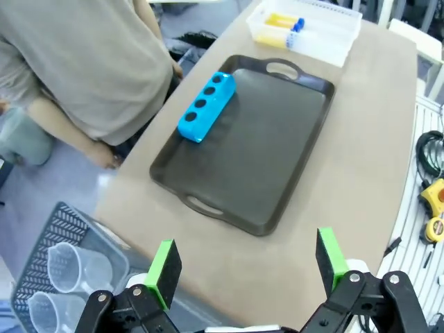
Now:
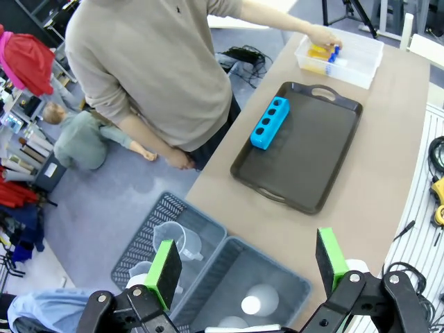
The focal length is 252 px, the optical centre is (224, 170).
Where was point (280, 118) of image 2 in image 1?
[222, 101]
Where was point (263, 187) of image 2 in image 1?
[194, 195]
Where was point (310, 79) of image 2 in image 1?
[265, 53]
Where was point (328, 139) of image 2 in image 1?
[287, 129]
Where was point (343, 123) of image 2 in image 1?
[308, 108]
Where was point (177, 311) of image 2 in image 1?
out of view
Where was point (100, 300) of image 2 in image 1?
on the gripper
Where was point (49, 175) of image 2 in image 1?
out of view
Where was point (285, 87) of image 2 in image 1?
[231, 61]
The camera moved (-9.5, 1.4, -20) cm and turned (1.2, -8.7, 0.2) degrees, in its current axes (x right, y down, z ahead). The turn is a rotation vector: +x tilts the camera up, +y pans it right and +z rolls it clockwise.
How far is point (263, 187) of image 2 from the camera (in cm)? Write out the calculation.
Match in image 1: (194, 195)
Lens distortion: small
Corrected for the turn = (194, 195) rotated by (-1.2, 8.7, -0.2) degrees = (232, 200)
Disparity in x = 232 − 263 = -31 px
Pixels from centre = 232 − 224 = 8 px
Depth = (focal length × move right − pixels from centre × move ahead) / disparity = (252 × (-9.5) − 8 × (-20)) / (-31) = (-2394 − (-160)) / (-31) = -2234 / (-31) = 72.1 cm
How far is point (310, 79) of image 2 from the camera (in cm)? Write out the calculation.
Match in image 1: (265, 53)
Lens distortion: too large to triangulate
Depth ≈ 82.1 cm
